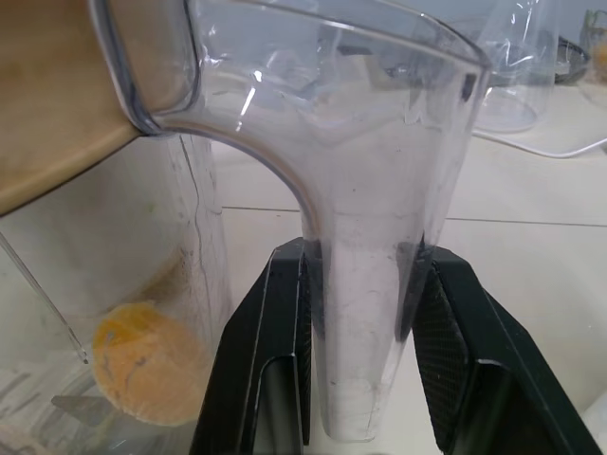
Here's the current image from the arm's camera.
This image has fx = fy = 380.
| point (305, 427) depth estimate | 7 centimeters |
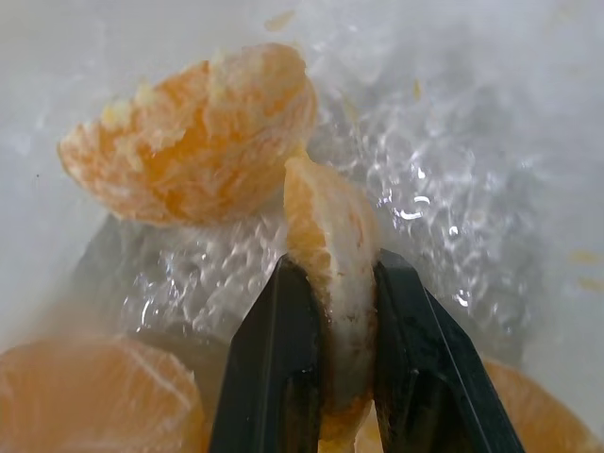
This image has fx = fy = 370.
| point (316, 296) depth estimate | 7 centimeters |
